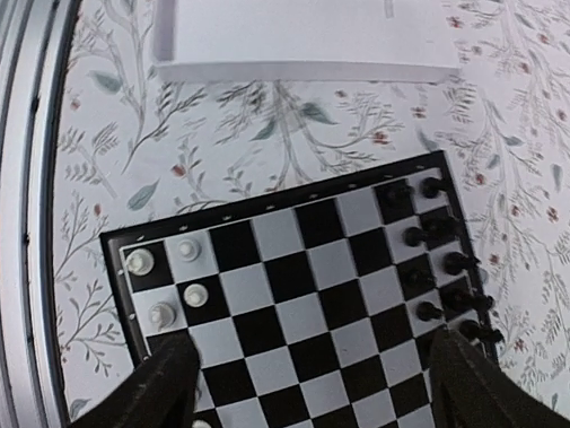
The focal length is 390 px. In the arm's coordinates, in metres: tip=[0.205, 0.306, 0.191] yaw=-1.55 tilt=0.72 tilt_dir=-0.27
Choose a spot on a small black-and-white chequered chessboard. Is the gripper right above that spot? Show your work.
Small black-and-white chequered chessboard: at (312, 340)
Spot straight below the gripper: (252, 292)
Error right in the picture ~ 0.041 m
Error up in the picture ~ -0.037 m
Picture right, in the arm's axes = (cos(yaw), sin(yaw)) = (cos(-1.55), sin(-1.55)) = (0.021, -1.000)
Picture up, in the arm's axes = (-sin(yaw), cos(yaw)) = (1.000, 0.021)
Move = error right * picture right + error up * picture up = 0.041 * (0.021, -1.000) + (-0.037) * (1.000, 0.021) = (-0.036, -0.042) m
Target = tip + move = (0.205, 0.306) + (-0.036, -0.042) = (0.169, 0.264) m
Length of the move = sqrt((-0.036)**2 + (-0.042)**2) = 0.055 m
Lined up (within 0.02 m)? 0.055 >= 0.02, so no
